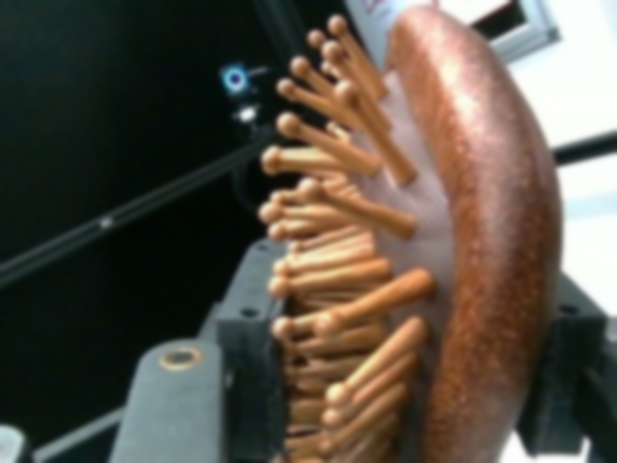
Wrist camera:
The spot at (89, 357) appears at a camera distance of 4 feet.
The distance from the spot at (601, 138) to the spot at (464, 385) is 4 feet.
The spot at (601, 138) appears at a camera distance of 3 feet.
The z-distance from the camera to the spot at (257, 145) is 5 feet.
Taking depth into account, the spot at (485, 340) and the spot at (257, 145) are 5 feet apart.
